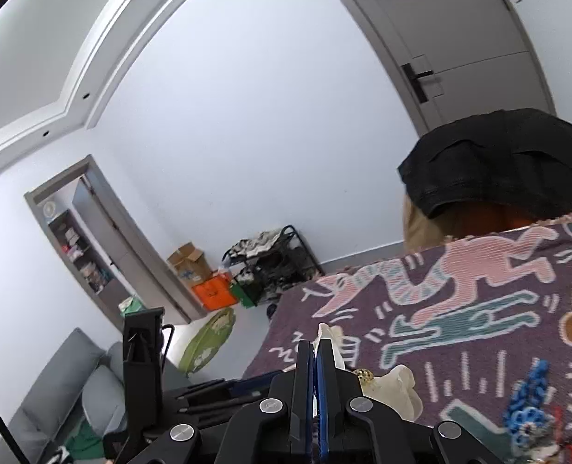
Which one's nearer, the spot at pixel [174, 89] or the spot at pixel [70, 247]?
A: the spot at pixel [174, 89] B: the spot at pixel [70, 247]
A
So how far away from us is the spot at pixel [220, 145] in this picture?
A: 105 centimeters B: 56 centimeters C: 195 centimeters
C
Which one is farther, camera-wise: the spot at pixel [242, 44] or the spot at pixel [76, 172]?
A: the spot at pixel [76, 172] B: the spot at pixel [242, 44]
A
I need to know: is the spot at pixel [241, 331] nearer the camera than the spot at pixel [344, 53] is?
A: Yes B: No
B
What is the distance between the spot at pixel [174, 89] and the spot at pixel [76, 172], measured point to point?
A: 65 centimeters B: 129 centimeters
B
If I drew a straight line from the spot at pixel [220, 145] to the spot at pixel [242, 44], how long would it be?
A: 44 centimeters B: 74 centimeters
B
